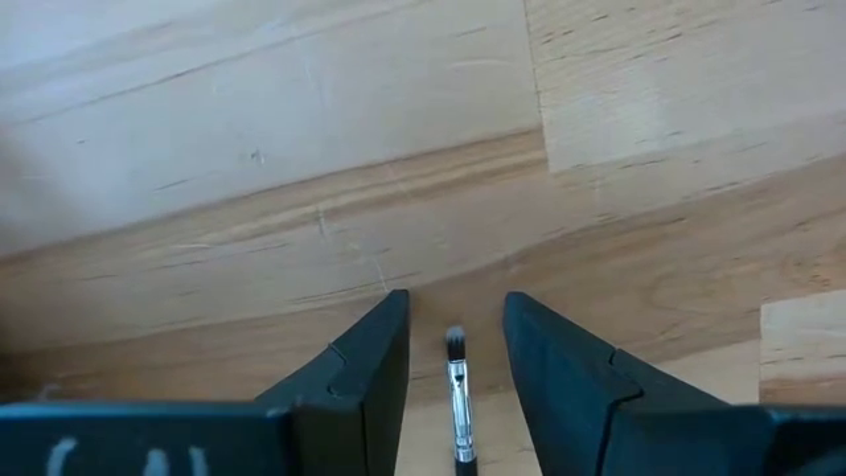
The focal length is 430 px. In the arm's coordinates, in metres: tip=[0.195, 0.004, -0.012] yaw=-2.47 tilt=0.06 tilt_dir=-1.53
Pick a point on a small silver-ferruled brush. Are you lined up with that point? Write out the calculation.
Small silver-ferruled brush: pixel (460, 396)
Going straight down, the gripper lands at: (465, 317)
Gap right in the image ~ -0.002 m
Gap up in the image ~ -0.018 m
Image right, in the arm's axes = (cos(yaw), sin(yaw)) = (cos(-2.47), sin(-2.47)) = (-0.783, -0.622)
Image up, in the arm's axes = (-sin(yaw), cos(yaw)) = (0.622, -0.783)
Move = gap right * image right + gap up * image up = -0.002 * (-0.783, -0.622) + (-0.018) * (0.622, -0.783) = (-0.010, 0.015) m
Goal = tip + move = (0.195, 0.004) + (-0.010, 0.015) = (0.185, 0.019) m
Length of the move = sqrt((-0.010)**2 + 0.015**2) = 0.018 m
Lined up (within 0.02 m)? 0.018 < 0.02, so yes
